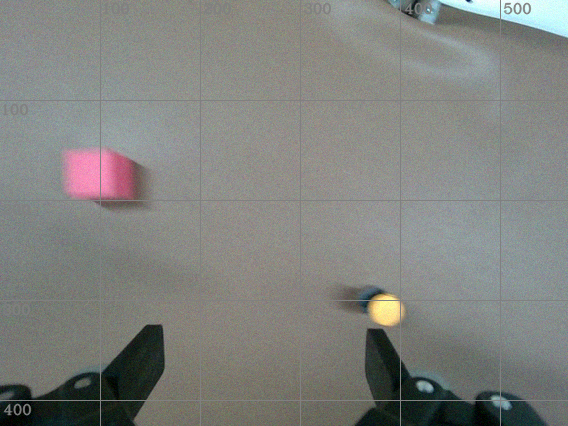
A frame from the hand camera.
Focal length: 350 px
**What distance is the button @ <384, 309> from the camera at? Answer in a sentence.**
The depth is 42.9 cm.

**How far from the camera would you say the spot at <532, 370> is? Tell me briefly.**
50.7 cm from the camera.

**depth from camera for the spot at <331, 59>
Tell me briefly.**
Maybe 51.4 cm.

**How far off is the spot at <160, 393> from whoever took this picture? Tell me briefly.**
Roughly 49.7 cm from the viewpoint.

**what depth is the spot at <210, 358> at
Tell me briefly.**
About 50.0 cm from the camera.

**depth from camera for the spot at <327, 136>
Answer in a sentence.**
The camera is 51.1 cm from the spot at <327, 136>.

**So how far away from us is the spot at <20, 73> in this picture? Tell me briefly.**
Around 50.6 cm.

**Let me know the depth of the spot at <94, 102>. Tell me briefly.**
About 50.7 cm.

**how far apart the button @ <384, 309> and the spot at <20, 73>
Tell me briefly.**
Approximately 61.7 cm.

